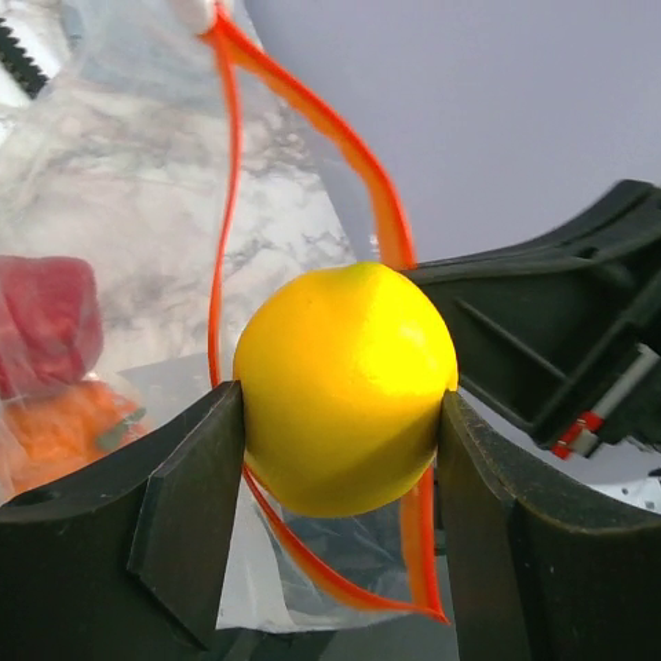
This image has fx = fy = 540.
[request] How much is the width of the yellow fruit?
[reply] approx. 5.5 cm
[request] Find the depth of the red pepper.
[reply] approx. 28.5 cm
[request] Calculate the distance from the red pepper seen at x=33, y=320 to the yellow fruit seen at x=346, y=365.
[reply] approx. 23.3 cm
